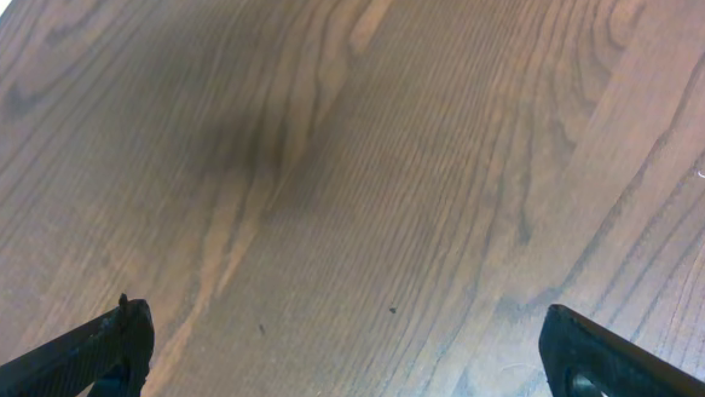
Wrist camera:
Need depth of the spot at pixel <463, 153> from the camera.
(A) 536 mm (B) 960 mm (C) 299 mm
(C)
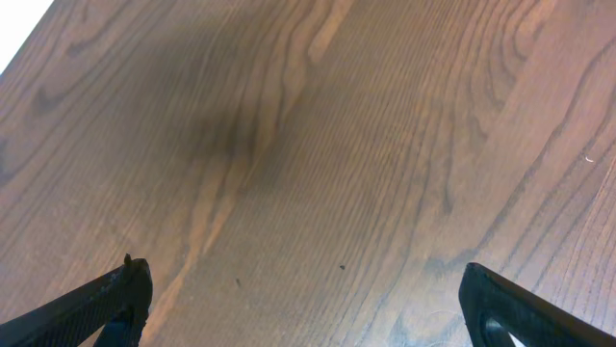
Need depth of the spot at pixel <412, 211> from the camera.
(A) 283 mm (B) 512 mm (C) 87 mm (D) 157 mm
(A)
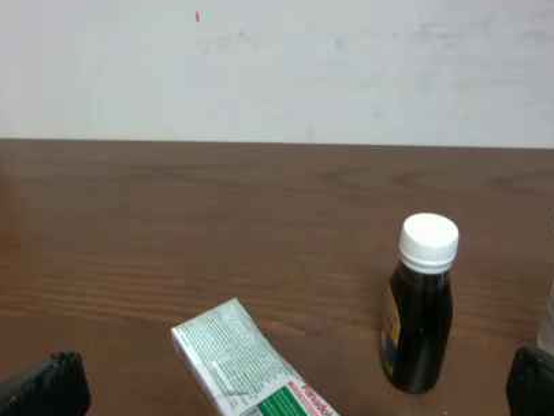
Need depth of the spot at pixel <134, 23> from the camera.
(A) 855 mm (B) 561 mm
(B)
